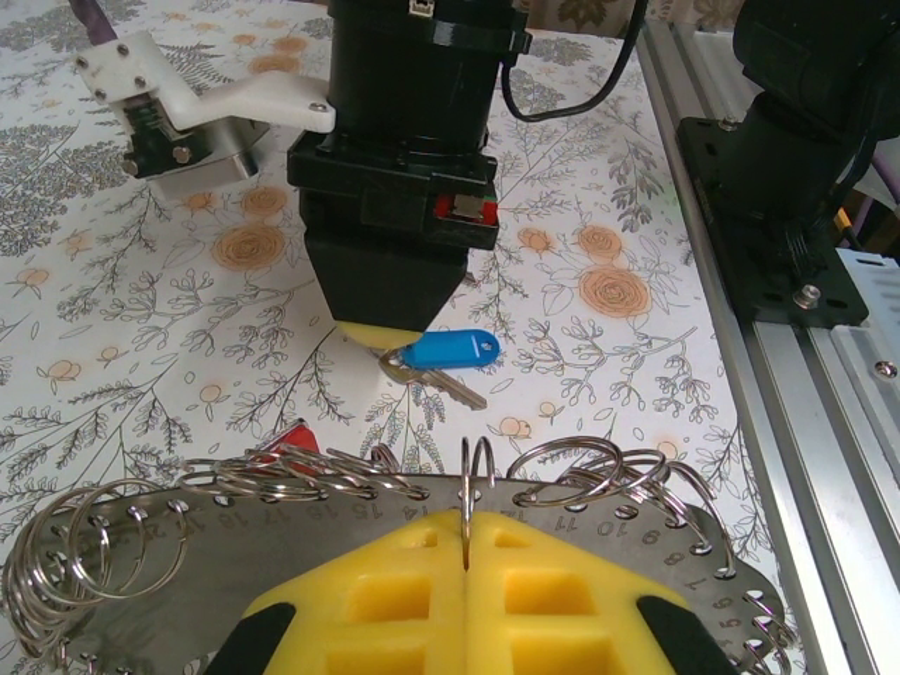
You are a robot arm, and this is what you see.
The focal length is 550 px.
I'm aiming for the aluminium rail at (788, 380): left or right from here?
right

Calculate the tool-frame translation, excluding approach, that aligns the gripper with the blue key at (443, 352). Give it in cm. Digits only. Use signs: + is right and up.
[-0.8, -4.7]

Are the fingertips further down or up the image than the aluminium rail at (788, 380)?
down

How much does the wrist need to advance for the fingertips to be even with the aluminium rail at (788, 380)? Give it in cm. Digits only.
16.5

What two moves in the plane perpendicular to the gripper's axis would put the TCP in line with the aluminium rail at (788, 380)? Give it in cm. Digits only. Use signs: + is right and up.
[16.3, -6.5]

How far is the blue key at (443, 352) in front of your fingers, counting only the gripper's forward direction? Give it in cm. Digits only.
16.1

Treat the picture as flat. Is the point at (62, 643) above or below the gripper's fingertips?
below

